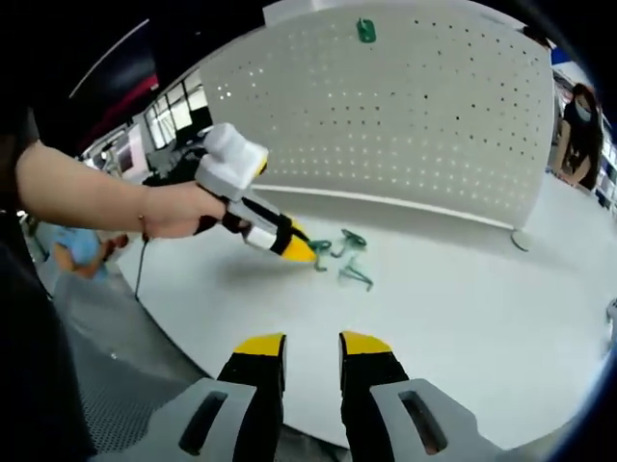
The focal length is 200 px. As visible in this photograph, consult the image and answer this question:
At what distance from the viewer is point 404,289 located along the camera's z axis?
228 millimetres

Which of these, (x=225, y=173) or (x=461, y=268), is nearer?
(x=225, y=173)

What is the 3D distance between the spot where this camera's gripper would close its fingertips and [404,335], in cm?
11.5

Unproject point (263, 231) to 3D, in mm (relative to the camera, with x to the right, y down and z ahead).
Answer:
(-55, -8, 227)

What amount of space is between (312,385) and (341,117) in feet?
1.235

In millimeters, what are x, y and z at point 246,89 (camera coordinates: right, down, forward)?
(-135, -307, 321)

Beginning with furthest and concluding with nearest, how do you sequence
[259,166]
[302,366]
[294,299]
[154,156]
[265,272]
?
1. [154,156]
2. [265,272]
3. [294,299]
4. [259,166]
5. [302,366]

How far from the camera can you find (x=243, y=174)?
200 mm

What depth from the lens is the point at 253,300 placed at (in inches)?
9.94

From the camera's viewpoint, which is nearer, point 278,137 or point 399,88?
point 399,88

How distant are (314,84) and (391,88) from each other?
0.420ft

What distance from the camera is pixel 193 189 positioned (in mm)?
205

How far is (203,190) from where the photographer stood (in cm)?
20.9

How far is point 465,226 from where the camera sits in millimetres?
285

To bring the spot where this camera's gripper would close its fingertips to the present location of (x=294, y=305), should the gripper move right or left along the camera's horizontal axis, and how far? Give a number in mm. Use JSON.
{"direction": "left", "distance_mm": 33}

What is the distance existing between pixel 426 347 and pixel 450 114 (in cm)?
31.5

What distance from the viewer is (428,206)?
0.332 metres

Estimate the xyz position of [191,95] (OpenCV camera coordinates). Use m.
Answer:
(-2.869, -3.396, 3.322)

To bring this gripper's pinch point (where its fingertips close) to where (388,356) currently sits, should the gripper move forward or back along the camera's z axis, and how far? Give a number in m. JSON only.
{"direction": "back", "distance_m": 0.056}

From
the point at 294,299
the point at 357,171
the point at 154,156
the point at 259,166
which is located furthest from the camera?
the point at 154,156

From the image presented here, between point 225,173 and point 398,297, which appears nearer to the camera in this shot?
point 225,173

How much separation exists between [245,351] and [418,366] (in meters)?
0.175

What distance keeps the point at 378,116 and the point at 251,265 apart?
1.012ft

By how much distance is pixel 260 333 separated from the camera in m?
0.215

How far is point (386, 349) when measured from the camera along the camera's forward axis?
3.07 inches

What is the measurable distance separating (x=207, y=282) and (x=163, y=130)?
579.3 cm

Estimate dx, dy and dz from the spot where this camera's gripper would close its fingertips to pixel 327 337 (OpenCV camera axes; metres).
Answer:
(0.005, 0.051, 0.074)
